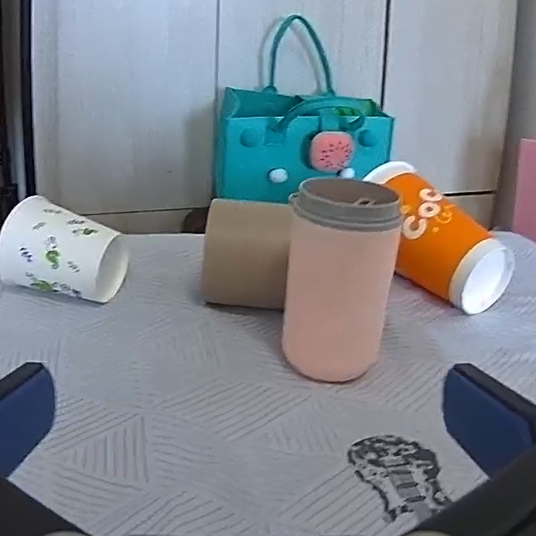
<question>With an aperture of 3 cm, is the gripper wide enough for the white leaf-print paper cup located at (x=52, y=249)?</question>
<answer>no</answer>
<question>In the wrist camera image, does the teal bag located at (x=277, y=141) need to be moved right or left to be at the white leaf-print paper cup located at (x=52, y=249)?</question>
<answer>left</answer>
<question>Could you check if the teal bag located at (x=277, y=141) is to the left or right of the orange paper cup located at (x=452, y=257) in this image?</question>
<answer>left</answer>
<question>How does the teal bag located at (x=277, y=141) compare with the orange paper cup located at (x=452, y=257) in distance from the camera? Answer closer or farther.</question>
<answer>farther</answer>
